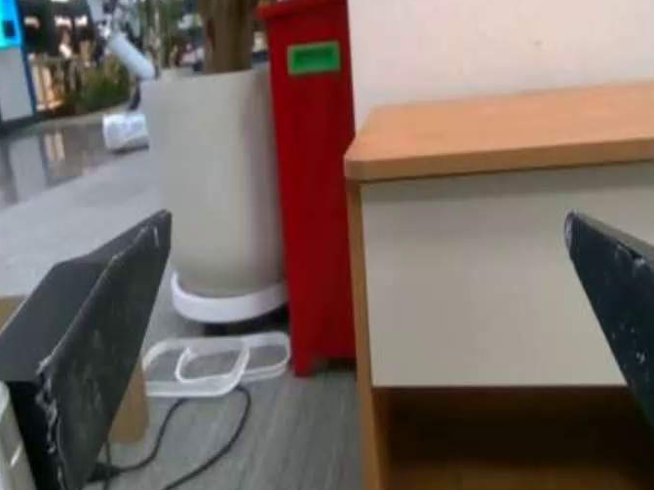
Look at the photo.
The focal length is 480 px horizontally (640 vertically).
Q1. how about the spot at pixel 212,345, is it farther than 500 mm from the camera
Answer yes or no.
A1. yes

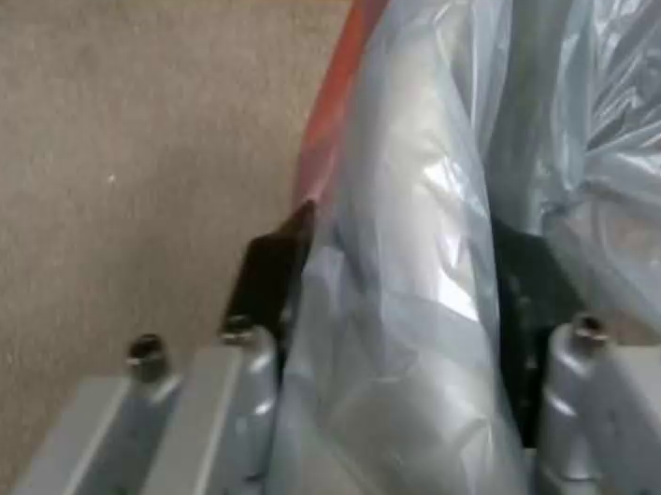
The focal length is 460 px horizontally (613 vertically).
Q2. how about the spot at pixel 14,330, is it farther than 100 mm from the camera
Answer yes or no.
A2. yes

